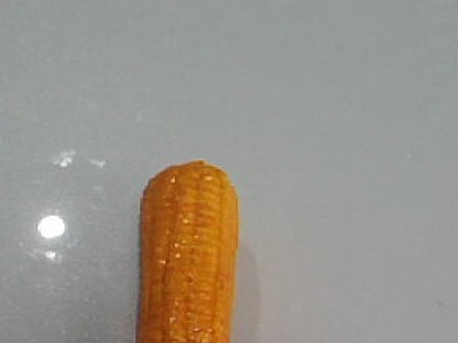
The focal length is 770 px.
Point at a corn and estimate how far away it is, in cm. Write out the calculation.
Pixel: (191, 203)
Edge pixels: (138, 315), (230, 318)
Apparent size = √((230 − 138)² + (318 − 315)²) = 92 px
Real size ≈ 3.8 cm
Distance from the camera = focal length × real size / apparent size = 770 × 3.8 / 92 = 31.8 cm
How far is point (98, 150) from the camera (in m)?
0.399
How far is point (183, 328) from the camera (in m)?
0.315
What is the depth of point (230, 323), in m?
0.337
